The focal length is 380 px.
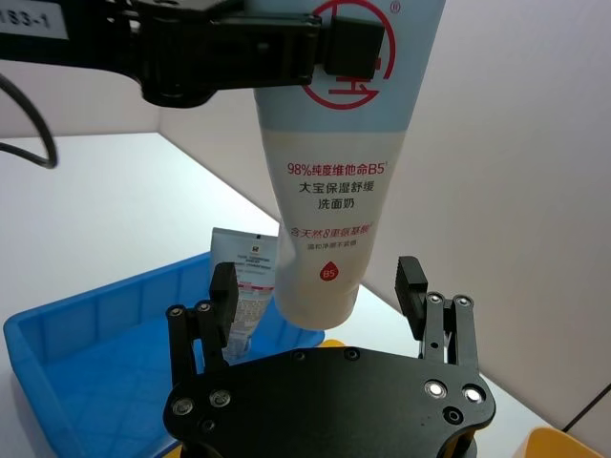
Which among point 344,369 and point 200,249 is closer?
point 344,369

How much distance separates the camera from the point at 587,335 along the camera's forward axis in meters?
0.409

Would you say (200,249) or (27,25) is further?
(200,249)

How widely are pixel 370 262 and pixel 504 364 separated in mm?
232

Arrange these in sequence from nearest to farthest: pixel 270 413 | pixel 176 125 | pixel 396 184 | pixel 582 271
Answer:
pixel 270 413 < pixel 582 271 < pixel 396 184 < pixel 176 125

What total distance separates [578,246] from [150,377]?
1.540 feet

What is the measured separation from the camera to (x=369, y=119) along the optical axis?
0.486 feet

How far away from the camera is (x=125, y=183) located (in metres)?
0.687

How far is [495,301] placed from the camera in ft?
1.558

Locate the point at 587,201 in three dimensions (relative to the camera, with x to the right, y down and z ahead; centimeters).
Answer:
(29.2, -2.8, 38.6)

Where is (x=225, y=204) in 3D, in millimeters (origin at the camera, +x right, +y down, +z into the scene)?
(-156, -45, 718)

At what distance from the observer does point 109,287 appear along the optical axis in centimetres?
37.4

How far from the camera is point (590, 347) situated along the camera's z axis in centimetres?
41.0

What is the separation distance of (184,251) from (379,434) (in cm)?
52.7

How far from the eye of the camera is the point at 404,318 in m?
0.556

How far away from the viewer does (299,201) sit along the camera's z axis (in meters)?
0.169

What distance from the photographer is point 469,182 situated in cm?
47.0

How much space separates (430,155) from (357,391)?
438 millimetres

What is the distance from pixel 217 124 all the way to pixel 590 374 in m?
0.712

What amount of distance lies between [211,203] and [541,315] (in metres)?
0.548

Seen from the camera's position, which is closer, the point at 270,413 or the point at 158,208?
the point at 270,413

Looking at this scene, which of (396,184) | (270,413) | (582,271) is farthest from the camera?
(396,184)

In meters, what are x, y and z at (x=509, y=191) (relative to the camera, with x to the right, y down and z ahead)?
(0.238, -0.044, 0.438)
